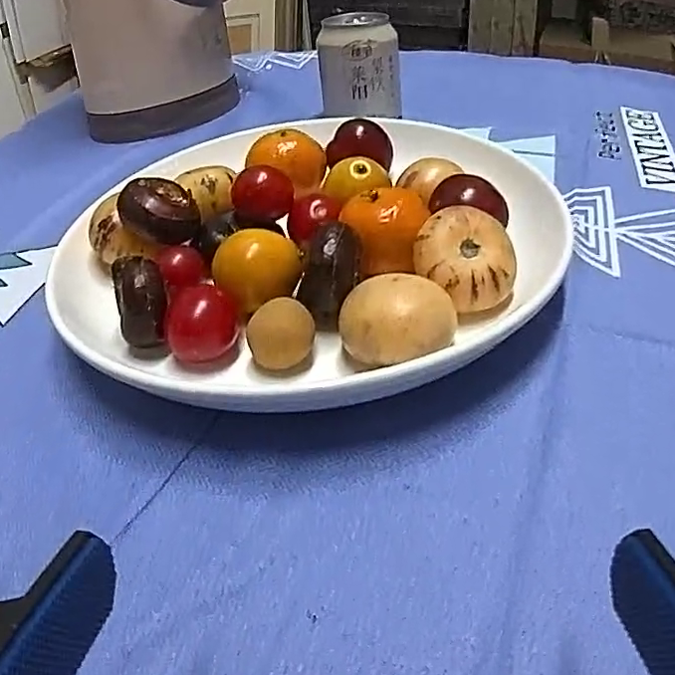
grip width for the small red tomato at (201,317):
3.0 centimeters
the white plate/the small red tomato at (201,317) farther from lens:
the white plate
